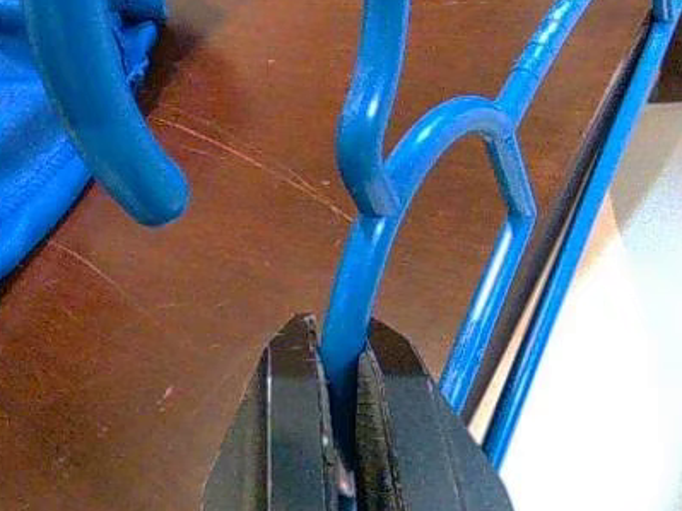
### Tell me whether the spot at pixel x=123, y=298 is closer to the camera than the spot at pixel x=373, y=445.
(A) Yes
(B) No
B

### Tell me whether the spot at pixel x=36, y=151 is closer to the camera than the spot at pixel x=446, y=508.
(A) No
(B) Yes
A

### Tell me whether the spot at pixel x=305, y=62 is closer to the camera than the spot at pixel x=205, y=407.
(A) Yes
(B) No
B

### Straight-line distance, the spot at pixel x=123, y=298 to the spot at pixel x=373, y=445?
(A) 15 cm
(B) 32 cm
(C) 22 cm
A

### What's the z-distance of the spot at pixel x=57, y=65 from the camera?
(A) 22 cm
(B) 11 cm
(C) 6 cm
C

